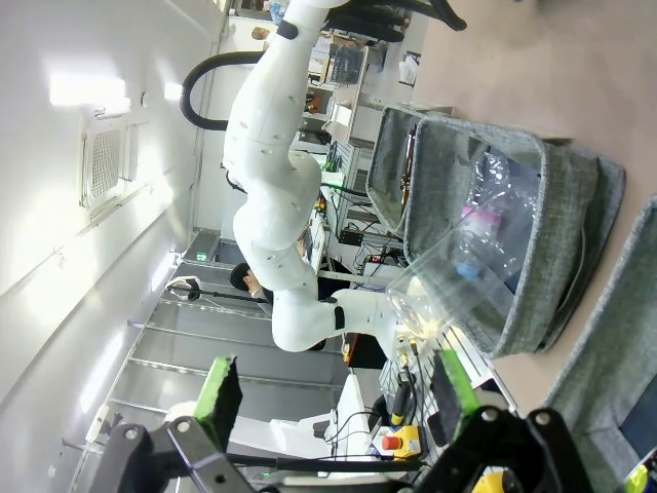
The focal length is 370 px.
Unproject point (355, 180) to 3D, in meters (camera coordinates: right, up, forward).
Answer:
(0.175, 0.470, 2.286)

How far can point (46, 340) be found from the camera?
2.072 m

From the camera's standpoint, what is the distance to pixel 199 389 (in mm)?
3286

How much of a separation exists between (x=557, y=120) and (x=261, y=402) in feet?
11.766

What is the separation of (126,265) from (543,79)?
3899 millimetres

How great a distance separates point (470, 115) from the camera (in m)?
0.582

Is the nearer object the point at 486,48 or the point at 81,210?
the point at 486,48

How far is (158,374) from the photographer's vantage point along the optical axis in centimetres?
324.7

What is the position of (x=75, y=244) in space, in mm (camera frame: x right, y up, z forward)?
(-1904, 75, 2332)

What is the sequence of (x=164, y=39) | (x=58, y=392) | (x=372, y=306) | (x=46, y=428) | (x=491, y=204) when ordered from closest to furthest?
(x=491, y=204) < (x=372, y=306) < (x=46, y=428) < (x=58, y=392) < (x=164, y=39)

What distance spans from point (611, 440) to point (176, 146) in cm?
480.5

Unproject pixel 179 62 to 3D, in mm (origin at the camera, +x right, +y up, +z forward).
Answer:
(-1710, 2214, 3605)

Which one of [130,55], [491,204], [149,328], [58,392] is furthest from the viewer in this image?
[149,328]

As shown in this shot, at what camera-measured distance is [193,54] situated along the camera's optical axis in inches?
156.52

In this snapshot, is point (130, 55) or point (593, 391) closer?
point (593, 391)

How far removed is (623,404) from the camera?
22.1 cm

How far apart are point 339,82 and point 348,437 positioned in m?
1.929

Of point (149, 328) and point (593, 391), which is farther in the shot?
point (149, 328)

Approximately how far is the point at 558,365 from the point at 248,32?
5.863 metres

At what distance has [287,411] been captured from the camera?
342.9 centimetres

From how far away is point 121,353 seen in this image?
3262 mm

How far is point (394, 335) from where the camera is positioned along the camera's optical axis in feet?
2.974

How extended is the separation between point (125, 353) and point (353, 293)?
3.283 metres
